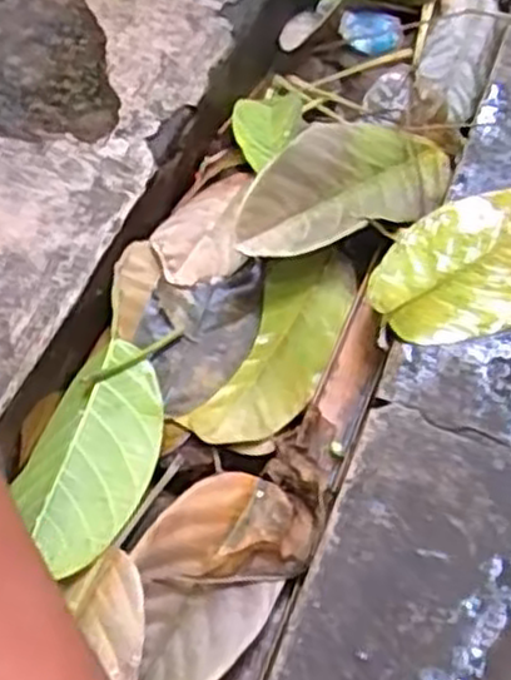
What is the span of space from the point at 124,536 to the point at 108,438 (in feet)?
0.234

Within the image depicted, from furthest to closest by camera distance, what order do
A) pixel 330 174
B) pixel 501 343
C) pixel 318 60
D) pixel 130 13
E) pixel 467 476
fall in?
1. pixel 318 60
2. pixel 130 13
3. pixel 330 174
4. pixel 501 343
5. pixel 467 476

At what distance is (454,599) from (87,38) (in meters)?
0.548

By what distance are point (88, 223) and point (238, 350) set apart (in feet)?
0.469

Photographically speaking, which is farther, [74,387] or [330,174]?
[330,174]

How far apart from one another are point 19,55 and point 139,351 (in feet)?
0.959

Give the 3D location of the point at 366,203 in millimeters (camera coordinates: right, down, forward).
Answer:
(87, -107, 707)

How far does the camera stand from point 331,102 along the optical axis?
34.05 inches

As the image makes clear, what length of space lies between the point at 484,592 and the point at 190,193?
0.415 m

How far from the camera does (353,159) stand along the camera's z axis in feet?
2.391

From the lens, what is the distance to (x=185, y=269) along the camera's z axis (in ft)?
2.223

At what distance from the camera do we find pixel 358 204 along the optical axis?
2.300 feet

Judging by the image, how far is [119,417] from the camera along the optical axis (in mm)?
598

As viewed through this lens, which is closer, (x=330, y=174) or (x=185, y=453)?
(x=185, y=453)

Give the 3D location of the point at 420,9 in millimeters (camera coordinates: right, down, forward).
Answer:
(167, -335, 910)

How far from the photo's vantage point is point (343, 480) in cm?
55.2

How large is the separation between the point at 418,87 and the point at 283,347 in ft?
1.193

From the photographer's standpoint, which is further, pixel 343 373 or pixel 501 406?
pixel 343 373

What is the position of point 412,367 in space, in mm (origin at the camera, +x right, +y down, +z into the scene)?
(105, 18, 597)

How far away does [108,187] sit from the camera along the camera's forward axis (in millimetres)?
679

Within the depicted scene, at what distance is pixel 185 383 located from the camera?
0.625m

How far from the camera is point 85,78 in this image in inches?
29.38

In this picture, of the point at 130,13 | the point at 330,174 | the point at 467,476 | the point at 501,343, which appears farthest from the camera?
the point at 130,13
